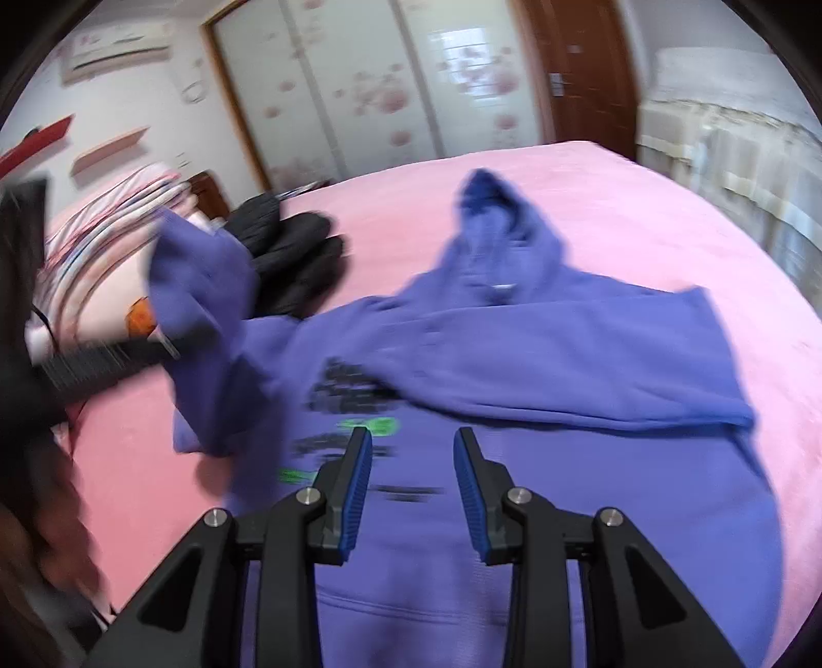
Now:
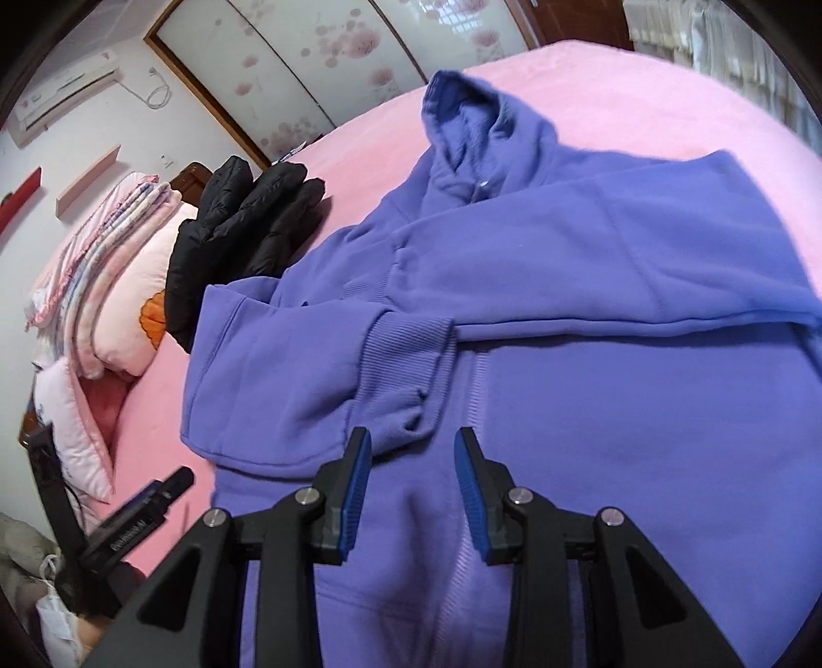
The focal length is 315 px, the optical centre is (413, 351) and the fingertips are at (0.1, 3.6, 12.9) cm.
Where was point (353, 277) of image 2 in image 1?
[383, 347]
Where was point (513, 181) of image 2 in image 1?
[527, 290]
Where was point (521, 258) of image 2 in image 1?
[530, 360]
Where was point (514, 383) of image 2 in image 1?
[516, 455]
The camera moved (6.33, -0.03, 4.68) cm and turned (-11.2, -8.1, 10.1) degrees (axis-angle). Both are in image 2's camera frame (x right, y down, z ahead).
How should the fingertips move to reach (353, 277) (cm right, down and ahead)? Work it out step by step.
Same point in image 1: (383, 347)
Lens distortion: small
Corrected for the turn = (383, 347) rotated by (11.2, 8.1, -10.1) degrees = (422, 286)
Shift in x = 422 - 353 = 69 px
Pixels from centre = 422 - 413 = 9 px
Depth = (focal length · move right - pixels from centre · move ahead) / shift = (315 · 6.33 - 9 · 4.68) / 69 = (1993.95 - 42.12) / 69 = 1951.83 / 69 = 28.3 cm
Right of the camera ≈ -5.5 cm
Down from the camera ≈ -6.9 cm
From the fingertips = (right, down, depth) - fingertips = (-5.5, -6.9, 28.3) - (0.1, 3.6, 12.9) = (-5.6, -10.5, 15.4) cm
Between the fingers? no
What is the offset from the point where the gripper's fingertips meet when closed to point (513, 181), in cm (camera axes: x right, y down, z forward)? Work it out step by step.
Same point in image 1: (527, 290)
Lens distortion: too large to triangulate
Estimated depth ≈ 24.5 cm
Right of the camera ≈ 9.1 cm
Down from the camera ≈ -15.5 cm
From the fingertips = (right, down, depth) - fingertips = (9.1, -15.5, 24.5) - (0.1, 3.6, 12.9) = (9.0, -19.1, 11.6) cm
Between the fingers? no
